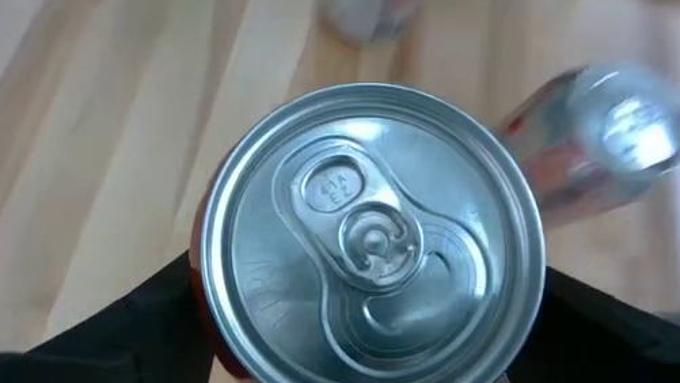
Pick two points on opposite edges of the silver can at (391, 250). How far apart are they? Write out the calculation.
Real span ~ 5.5 cm
Edge pixels: (207, 303), (535, 209)
Span in the image = sqrt((535 - 207)**2 + (303 - 209)**2) = 341 px
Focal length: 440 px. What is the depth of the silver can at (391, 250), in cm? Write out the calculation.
Distance from the camera = focal length * real span / span in the image = 440 * 5.5 / 341 = 7.1 cm
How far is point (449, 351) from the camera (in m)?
0.07
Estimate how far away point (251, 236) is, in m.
0.07
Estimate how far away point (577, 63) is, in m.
0.35
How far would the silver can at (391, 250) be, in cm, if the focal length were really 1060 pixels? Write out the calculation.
Distance from the camera = focal length * real span / span in the image = 1060 * 5.5 / 341 = 17.1 cm
